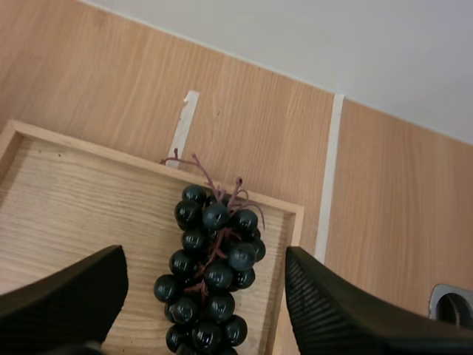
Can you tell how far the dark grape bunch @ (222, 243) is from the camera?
230 mm
